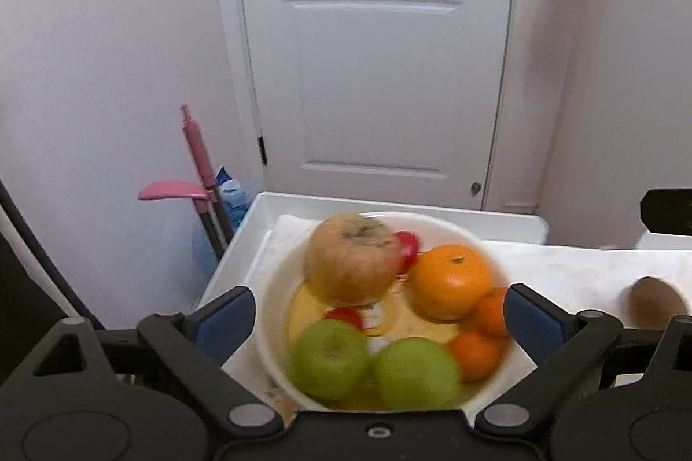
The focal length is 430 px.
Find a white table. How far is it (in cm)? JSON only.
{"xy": [524, 224], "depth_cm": 38.3}
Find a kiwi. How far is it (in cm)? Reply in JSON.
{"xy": [658, 302], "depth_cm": 30.0}
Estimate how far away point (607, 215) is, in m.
0.844
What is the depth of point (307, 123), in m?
1.369
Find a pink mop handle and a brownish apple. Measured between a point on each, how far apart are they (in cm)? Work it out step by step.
Pink mop handle: at (197, 152), depth ≈ 49.7 cm
Brownish apple: at (350, 258), depth ≈ 30.1 cm
Gap in the image plane ≈ 22.5 cm
Depth gap = 49.7 - 30.1 = 19.6 cm
Straight-line distance = √(gap in the image plane² + depth gap²) = √(22.5² + 19.6²) = 29.8 cm
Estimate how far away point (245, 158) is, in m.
1.457
